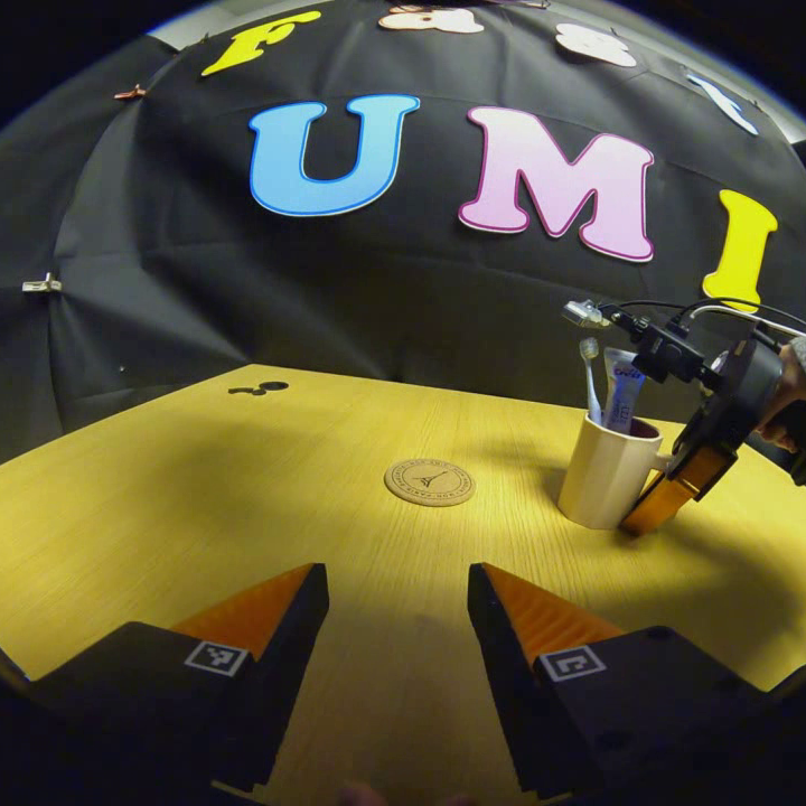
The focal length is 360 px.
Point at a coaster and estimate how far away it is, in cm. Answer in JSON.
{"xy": [429, 483], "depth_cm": 36.2}
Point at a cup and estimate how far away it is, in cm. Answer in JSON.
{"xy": [617, 457], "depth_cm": 27.5}
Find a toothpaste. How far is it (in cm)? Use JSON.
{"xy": [627, 378], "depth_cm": 28.2}
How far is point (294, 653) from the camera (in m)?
0.088
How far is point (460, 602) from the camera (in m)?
0.209
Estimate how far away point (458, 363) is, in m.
0.664
